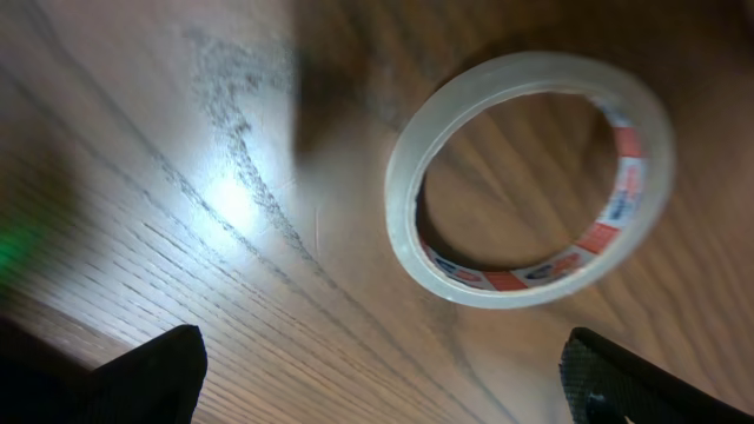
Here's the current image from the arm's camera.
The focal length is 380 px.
**Question:** From the hand camera, give the tape roll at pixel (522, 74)'s vertical offset from the gripper centerline. Use mm. A rough figure will do. Format: JSON Use signs: + is up.
**Answer:** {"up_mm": 60}

**Question:** How far is it, along the gripper's heading, from the fingertips to the tape roll? Use mm. A rough figure will do. Format: JSON
**Answer:** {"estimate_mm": 42}

**Question:** Looking at this frame, should the TCP go left to align with the tape roll? Format: JSON
**Answer:** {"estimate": false}

